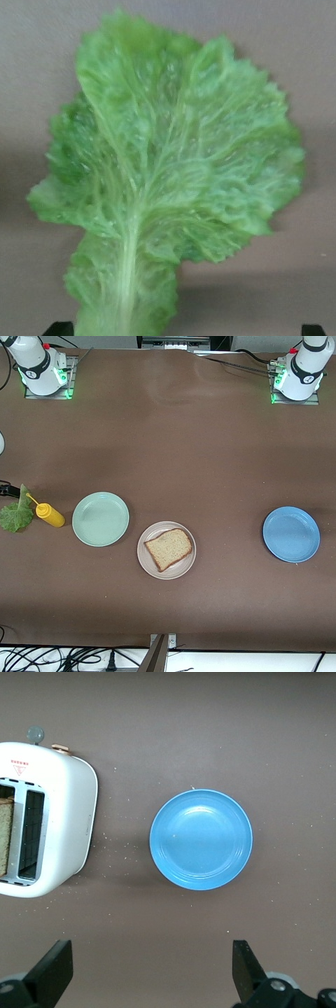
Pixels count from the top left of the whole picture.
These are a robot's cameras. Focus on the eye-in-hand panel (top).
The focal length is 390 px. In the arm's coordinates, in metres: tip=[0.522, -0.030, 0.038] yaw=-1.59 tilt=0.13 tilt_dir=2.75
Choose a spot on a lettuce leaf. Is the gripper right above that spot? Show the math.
Lettuce leaf: pixel (164, 185)
Where the gripper would land: (199, 287)
Gap right in the image ≈ -0.013 m
Gap up in the image ≈ 0.060 m
Image right, in the arm's axes = (cos(yaw), sin(yaw)) = (cos(-1.59), sin(-1.59)) = (-0.019, -1.000)
Image up, in the arm's axes = (-sin(yaw), cos(yaw)) = (1.000, -0.019)
Move = gap right × image right + gap up × image up = -0.013 × (-0.019, -1.000) + 0.060 × (1.000, -0.019) = (0.060, 0.012) m
Target = tip + move = (0.522, -0.030) + (0.060, 0.012) = (0.582, -0.018) m
Length of the move = √(0.060² + 0.012²) = 0.061 m
Lined up (within 0.02 m)? 0.061 ≥ 0.02, so no
